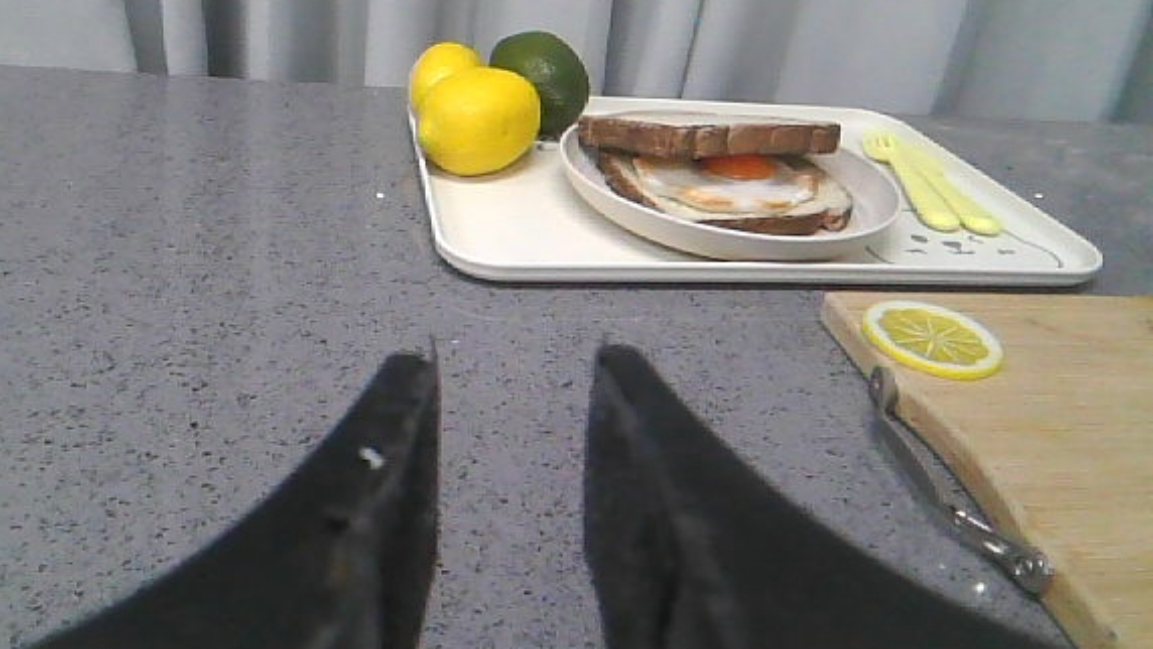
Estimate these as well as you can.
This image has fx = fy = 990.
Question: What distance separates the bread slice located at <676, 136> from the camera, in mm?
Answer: Around 538 mm.

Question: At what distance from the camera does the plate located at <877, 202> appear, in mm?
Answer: Around 580 mm.

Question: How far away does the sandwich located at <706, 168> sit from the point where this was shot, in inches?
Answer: Around 22.3 in.

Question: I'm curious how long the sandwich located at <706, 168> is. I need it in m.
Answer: Around 0.144 m.

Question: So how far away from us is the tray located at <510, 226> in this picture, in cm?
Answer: Around 54.1 cm.

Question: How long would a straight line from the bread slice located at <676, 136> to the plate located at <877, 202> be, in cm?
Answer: Around 13.6 cm.

